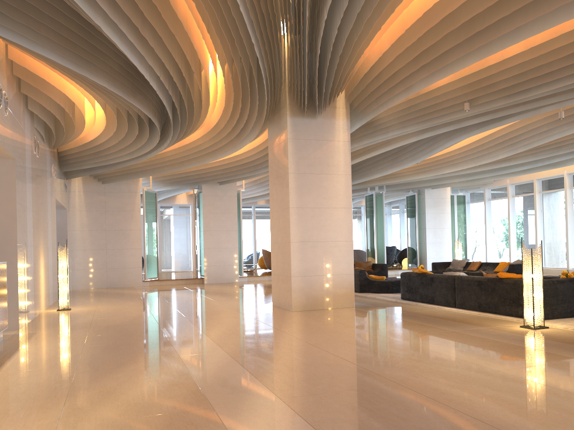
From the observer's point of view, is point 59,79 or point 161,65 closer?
point 161,65

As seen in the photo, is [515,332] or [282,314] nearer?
[515,332]

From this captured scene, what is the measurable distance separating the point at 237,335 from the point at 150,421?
3443 mm

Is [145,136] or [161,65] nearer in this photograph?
[161,65]

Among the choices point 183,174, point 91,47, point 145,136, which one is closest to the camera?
point 91,47

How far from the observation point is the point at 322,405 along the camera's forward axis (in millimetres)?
3568

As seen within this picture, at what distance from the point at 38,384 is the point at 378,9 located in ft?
17.7

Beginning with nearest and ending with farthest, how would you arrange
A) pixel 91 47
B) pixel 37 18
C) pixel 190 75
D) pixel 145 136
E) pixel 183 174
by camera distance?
pixel 37 18 < pixel 91 47 < pixel 190 75 < pixel 145 136 < pixel 183 174

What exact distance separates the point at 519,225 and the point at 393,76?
1402 cm

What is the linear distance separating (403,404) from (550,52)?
6.23 meters

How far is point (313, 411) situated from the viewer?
3.44m

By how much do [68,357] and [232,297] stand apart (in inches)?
277

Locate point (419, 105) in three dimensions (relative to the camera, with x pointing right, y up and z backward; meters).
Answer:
(2.54, 2.09, -9.99)

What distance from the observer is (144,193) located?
18234mm

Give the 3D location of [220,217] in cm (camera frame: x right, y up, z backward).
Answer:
(-238, -11, -1866)

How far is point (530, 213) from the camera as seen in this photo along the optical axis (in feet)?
63.6

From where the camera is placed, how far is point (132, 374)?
15.5ft

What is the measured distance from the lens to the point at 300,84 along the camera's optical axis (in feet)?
31.5

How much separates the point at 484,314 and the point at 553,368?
3.68 m

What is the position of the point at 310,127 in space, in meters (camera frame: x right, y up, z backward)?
(0.44, 1.60, -9.61)

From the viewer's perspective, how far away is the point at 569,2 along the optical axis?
5.62 m

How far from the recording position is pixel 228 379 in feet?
14.5

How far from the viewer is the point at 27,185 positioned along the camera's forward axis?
9064 millimetres
